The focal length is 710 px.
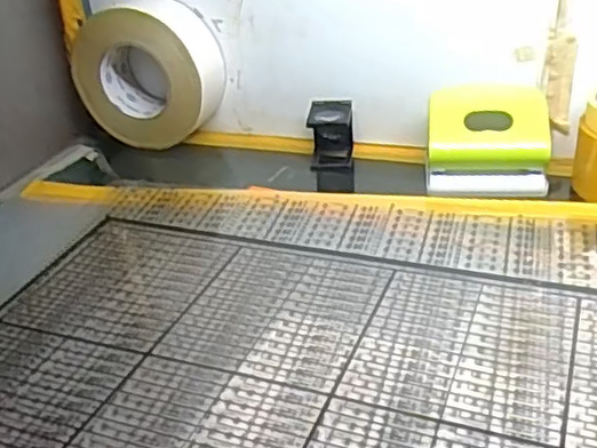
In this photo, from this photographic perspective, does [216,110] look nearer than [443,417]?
No

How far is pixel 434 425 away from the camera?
37.6 centimetres

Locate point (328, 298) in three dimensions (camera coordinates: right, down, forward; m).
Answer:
(0.021, 0.051, 0.484)

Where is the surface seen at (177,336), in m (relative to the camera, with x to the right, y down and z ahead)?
(-0.079, 0.073, 0.461)

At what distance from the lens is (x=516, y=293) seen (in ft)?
1.56

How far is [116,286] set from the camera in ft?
1.71

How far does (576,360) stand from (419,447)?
117 mm

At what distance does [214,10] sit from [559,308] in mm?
443

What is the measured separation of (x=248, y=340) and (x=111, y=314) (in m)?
0.10

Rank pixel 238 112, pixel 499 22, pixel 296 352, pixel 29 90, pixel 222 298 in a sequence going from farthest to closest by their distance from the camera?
1. pixel 29 90
2. pixel 238 112
3. pixel 499 22
4. pixel 222 298
5. pixel 296 352

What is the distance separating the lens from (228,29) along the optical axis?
712 millimetres

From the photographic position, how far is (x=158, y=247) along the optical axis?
0.56 meters

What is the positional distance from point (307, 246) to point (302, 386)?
162 mm

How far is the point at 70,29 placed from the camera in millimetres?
730

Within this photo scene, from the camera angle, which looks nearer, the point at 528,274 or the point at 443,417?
the point at 443,417

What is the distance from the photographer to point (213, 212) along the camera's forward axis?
61.1 centimetres

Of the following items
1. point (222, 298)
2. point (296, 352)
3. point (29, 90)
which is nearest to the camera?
point (296, 352)

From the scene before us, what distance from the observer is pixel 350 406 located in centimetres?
39.2

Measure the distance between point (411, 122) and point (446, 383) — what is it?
34.7cm

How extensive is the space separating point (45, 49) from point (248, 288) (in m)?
0.54

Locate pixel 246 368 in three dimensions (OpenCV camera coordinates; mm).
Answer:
(-31, 87, 425)

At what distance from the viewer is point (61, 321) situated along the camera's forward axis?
48.8 cm

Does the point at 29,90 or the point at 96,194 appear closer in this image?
the point at 96,194
